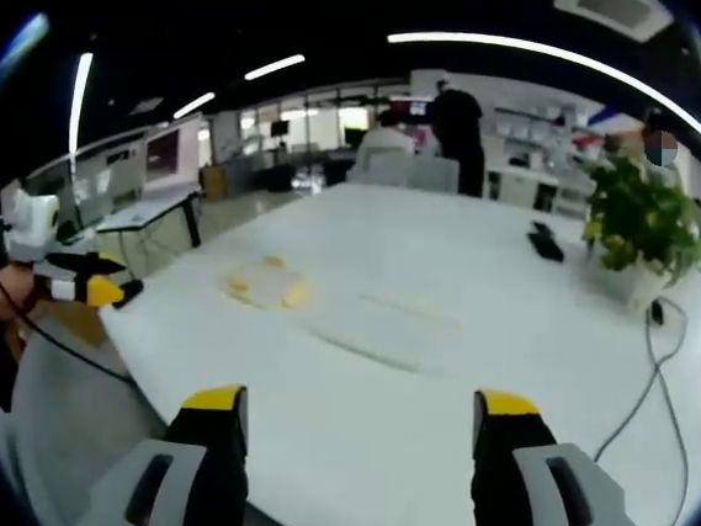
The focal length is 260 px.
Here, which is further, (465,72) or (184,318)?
(465,72)

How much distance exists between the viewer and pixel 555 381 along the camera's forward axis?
0.227 metres

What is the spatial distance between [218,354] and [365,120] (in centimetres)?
562.0

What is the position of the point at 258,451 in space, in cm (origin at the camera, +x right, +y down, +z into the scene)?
(-9.1, 17.9, 19.2)

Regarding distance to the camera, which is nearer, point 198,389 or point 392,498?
point 392,498

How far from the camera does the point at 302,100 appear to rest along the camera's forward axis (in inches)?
193.50

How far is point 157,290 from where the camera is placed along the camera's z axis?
461 mm

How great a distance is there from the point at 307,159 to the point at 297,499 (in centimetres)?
530.1

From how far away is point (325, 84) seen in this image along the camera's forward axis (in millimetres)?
4675

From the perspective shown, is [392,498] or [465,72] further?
[465,72]

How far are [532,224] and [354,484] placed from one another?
89.2cm

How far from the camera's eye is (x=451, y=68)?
12.777ft

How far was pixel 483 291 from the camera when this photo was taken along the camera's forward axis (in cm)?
41.0

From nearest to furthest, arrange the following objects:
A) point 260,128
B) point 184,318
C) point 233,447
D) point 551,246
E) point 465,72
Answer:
point 233,447 < point 184,318 < point 551,246 < point 465,72 < point 260,128

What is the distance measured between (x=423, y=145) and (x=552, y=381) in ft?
10.716

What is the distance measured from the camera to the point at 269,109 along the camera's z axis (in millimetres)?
4994

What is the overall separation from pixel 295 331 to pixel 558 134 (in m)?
5.673

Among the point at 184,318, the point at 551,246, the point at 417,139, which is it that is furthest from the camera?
the point at 417,139

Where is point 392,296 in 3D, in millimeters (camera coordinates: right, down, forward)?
(67, 53, 414)

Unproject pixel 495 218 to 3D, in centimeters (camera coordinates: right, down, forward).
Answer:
(48.0, -15.3, 76.5)

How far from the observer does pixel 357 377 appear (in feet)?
0.906

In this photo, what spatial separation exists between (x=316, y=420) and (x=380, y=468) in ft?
0.269

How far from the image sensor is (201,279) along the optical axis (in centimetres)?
49.0
